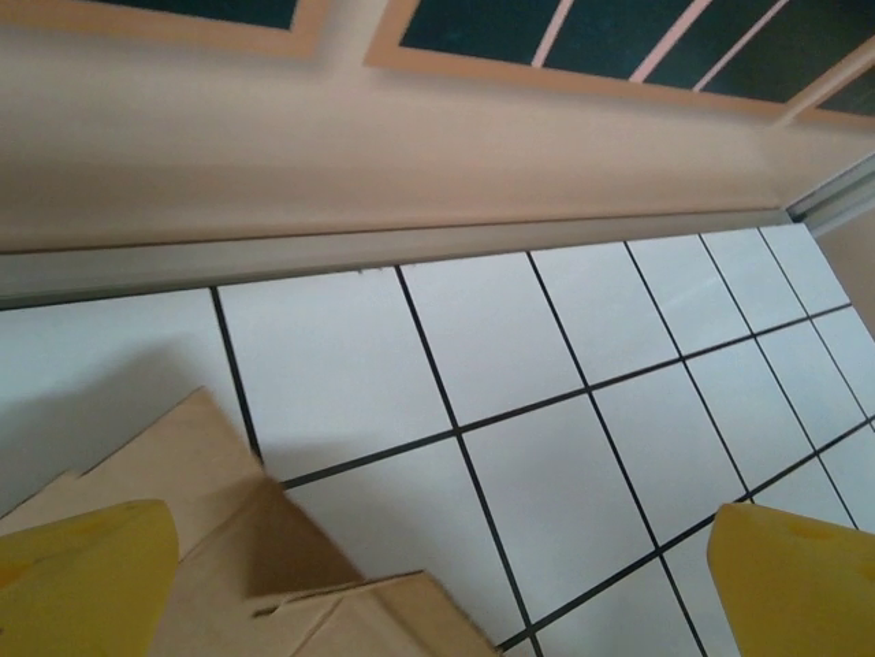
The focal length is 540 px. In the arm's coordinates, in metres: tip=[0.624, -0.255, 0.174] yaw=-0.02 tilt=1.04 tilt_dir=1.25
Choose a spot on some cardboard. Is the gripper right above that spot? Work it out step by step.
Cardboard: pixel (265, 587)
Where the gripper would land: (271, 583)
Gap right in the image ≈ -0.001 m
Gap up in the image ≈ -0.001 m
Image right, in the arm's axes = (cos(yaw), sin(yaw)) = (cos(-0.02), sin(-0.02)) = (1.000, -0.020)
Image up, in the arm's axes = (-sin(yaw), cos(yaw)) = (0.020, 1.000)
Move = gap right × image right + gap up × image up = -0.001 × (1.000, -0.020) + (-0.001) × (0.020, 1.000) = (-0.001, -0.001) m
Target = tip + move = (0.624, -0.255) + (-0.001, -0.001) = (0.623, -0.256) m
Distance to move = √((-0.001)² + (-0.001)²) = 0.001 m
Lined up (within 0.02 m)? 0.001 < 0.02, so yes
